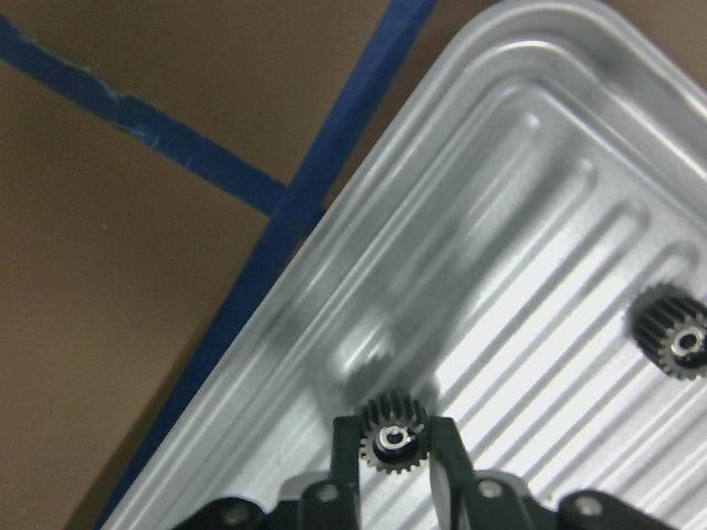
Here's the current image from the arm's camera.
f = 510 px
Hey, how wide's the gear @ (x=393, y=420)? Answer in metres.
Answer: Around 0.019 metres across.
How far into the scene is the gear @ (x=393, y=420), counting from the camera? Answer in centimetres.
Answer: I'd estimate 14.4 centimetres.
